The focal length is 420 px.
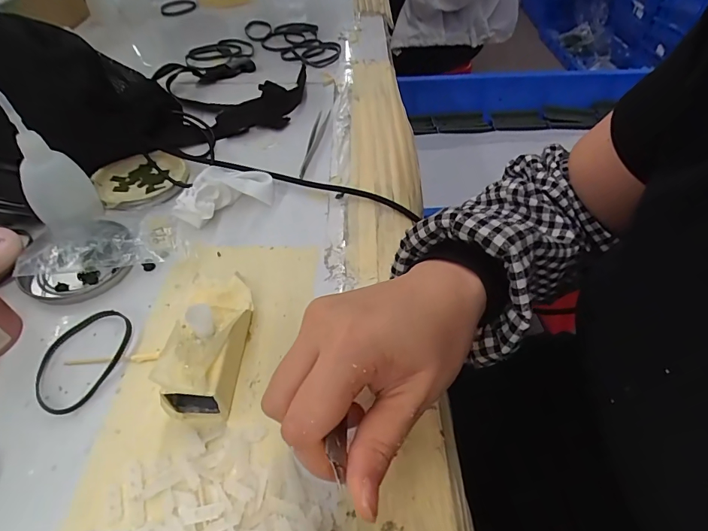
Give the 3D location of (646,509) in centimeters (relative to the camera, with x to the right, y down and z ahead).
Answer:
(25.1, 20.9, 36.3)

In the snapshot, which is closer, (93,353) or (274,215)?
(93,353)

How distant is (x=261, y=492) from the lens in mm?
215

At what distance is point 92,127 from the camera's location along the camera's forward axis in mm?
367

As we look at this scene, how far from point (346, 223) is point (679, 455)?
0.35 meters

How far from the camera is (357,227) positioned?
0.35 m

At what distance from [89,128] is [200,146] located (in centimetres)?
9.9

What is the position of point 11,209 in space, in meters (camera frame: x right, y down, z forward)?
(-0.287, -0.047, 0.354)

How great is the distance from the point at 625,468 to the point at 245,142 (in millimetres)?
477

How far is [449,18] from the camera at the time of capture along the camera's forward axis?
1.11 metres

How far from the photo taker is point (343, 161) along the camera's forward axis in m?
0.42

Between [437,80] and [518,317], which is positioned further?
[437,80]

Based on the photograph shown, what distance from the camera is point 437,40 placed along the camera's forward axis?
1.16 metres

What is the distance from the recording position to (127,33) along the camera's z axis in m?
0.75

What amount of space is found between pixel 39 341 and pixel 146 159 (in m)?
0.19

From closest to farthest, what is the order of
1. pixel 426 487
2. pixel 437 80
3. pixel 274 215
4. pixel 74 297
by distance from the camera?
pixel 426 487 < pixel 74 297 < pixel 274 215 < pixel 437 80

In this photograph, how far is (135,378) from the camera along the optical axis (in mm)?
262

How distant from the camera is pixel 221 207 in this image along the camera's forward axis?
36.3cm

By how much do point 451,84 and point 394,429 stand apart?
748 mm

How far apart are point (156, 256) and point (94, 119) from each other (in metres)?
0.15

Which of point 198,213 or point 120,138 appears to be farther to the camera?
point 120,138

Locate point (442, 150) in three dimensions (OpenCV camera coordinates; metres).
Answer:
(0.147, -0.192, 0.704)

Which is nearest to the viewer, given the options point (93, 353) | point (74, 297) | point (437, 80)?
point (93, 353)
